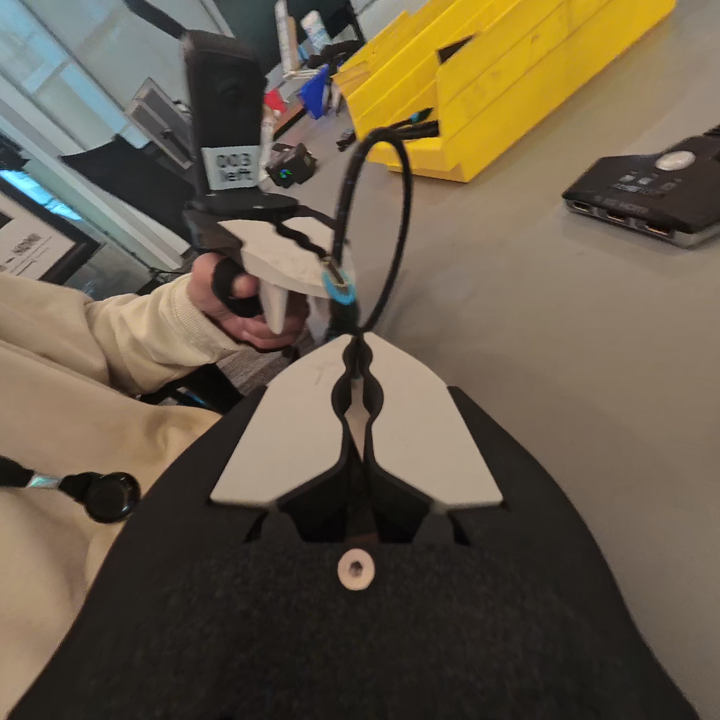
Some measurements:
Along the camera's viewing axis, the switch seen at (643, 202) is 176 millimeters out.
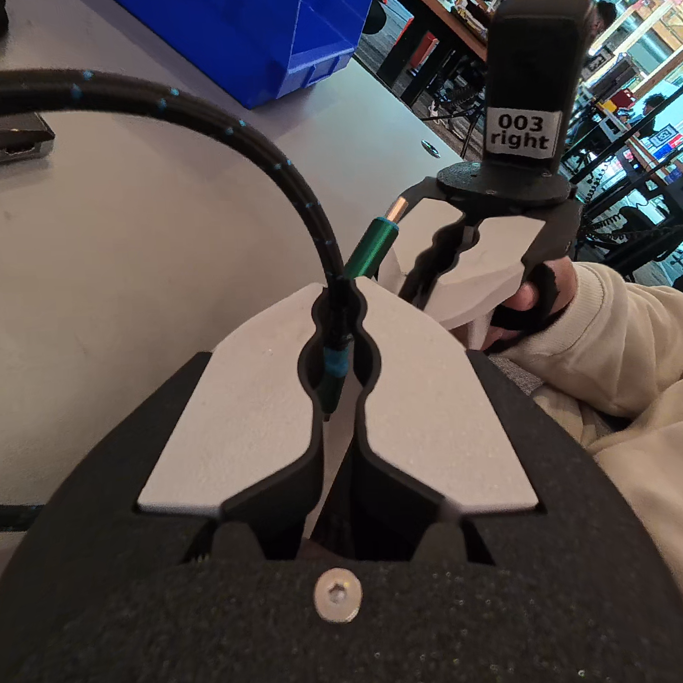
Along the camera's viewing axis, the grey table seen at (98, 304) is 184 millimeters out.
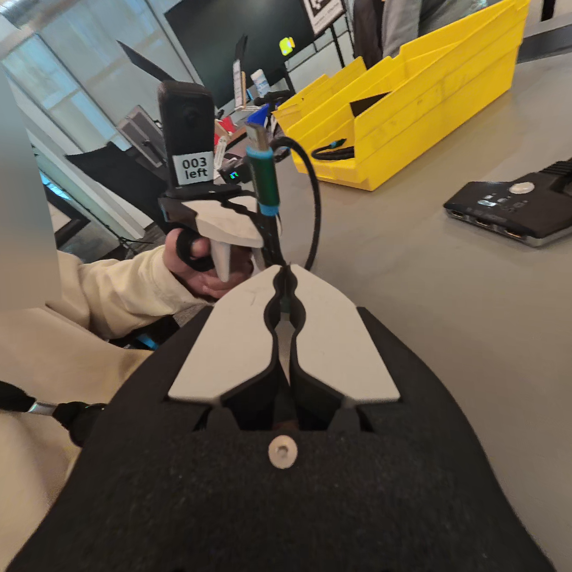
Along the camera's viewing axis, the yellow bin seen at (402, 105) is 301 millimeters out.
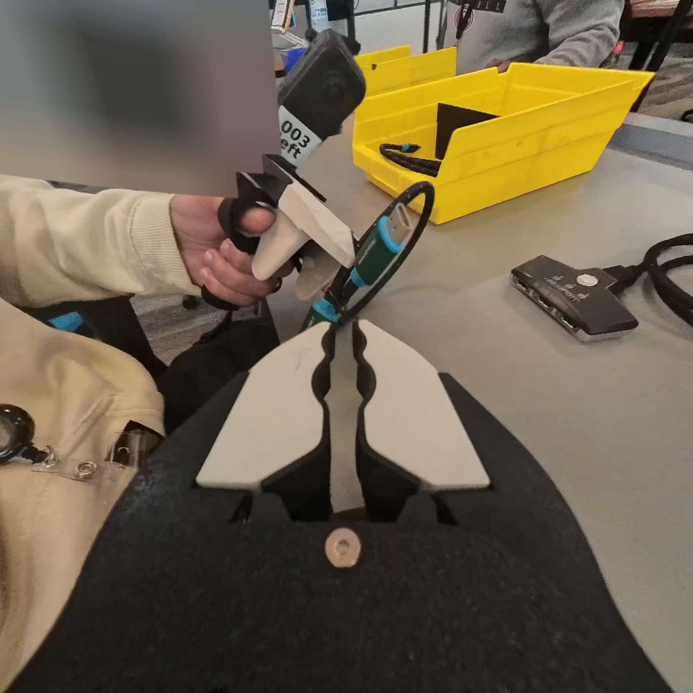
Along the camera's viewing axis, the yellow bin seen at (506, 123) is 298 millimeters out.
